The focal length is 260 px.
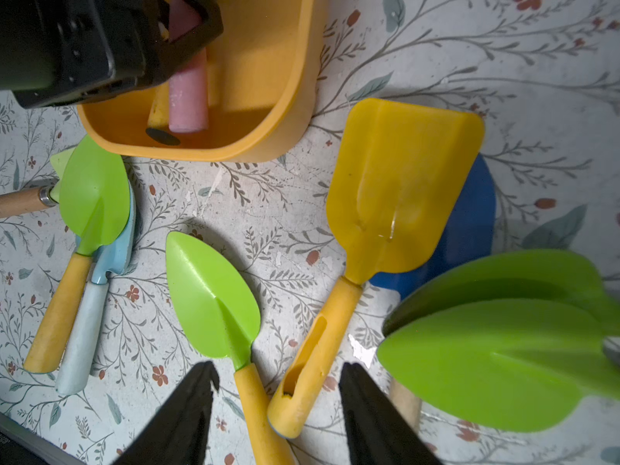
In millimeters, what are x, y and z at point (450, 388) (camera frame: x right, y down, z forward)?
(73, 77, 150)

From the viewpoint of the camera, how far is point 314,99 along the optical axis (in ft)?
0.598

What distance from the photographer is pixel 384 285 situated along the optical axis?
6.75 inches

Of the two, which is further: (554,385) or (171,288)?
(171,288)

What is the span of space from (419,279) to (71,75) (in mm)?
195

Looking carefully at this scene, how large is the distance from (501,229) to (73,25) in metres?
0.223

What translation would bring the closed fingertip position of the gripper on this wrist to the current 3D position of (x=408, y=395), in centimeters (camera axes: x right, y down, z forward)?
(6.5, 3.5, 5.9)

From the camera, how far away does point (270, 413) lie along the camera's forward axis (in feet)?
0.566

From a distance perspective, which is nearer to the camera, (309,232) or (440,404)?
(440,404)

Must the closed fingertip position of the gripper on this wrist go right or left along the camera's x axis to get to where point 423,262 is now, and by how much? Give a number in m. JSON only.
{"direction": "right", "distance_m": 0.072}

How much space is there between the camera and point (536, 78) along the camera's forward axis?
0.158 meters

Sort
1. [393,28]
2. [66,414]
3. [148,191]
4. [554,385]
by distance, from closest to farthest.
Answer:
[554,385] → [393,28] → [148,191] → [66,414]

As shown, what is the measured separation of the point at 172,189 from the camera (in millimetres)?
222

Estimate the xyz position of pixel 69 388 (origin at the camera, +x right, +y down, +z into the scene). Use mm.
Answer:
(-231, 139, 225)

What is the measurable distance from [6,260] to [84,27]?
0.378 metres

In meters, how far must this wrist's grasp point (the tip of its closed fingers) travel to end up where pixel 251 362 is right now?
0.122

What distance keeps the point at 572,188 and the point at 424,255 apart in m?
0.084

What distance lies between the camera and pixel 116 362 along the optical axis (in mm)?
242

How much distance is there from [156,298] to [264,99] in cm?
18.9

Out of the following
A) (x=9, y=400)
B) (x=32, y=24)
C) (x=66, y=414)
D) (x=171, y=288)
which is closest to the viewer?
(x=32, y=24)

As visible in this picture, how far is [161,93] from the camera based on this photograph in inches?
7.17

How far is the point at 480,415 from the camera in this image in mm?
152

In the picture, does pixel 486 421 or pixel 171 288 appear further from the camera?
pixel 171 288

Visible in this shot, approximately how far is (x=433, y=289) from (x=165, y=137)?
0.649 ft

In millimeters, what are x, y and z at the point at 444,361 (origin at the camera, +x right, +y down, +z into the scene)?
(69, 63, 147)

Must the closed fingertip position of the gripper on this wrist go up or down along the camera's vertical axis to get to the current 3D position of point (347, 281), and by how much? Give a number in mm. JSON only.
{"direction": "up", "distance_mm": 20}

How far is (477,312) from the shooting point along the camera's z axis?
0.454 ft
